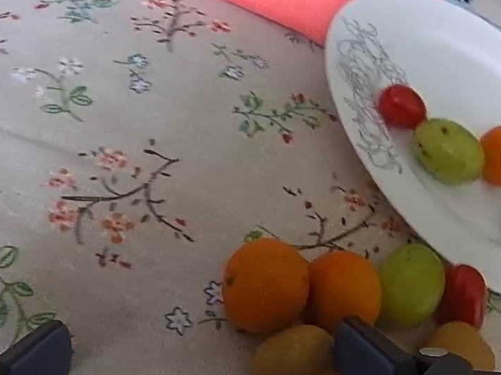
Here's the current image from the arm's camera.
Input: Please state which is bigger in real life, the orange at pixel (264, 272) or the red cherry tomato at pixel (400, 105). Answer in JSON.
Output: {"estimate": "orange"}
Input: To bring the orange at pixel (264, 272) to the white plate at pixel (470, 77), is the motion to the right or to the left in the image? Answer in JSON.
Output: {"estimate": "right"}
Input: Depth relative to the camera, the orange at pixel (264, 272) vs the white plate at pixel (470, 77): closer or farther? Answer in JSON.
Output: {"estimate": "closer"}
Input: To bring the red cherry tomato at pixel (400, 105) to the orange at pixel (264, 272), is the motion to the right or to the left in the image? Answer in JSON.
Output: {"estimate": "left"}
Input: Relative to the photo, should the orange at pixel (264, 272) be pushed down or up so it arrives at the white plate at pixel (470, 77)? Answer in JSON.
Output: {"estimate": "up"}
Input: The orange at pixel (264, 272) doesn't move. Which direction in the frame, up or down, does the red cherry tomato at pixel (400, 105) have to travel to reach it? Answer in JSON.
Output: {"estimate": "down"}
